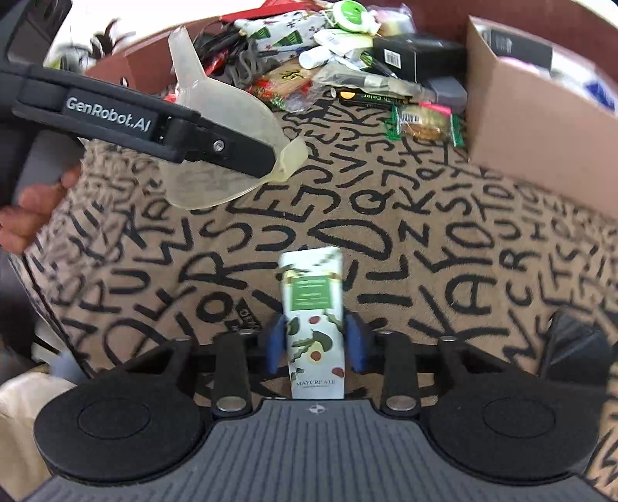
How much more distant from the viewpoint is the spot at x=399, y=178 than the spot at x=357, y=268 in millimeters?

51mm.

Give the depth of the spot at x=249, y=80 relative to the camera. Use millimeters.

295mm.

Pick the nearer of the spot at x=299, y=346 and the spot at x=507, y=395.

The spot at x=507, y=395.

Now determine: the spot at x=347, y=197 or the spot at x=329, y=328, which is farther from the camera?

The spot at x=347, y=197.

